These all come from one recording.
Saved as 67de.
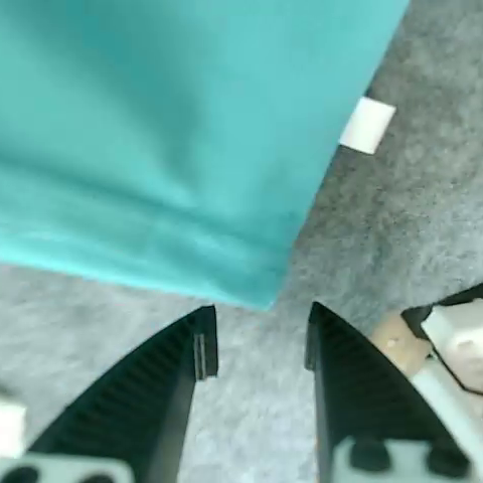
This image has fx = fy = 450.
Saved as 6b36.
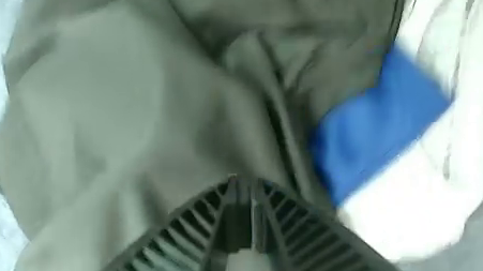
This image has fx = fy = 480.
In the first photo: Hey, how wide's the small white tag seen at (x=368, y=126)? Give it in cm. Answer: 1 centimetre
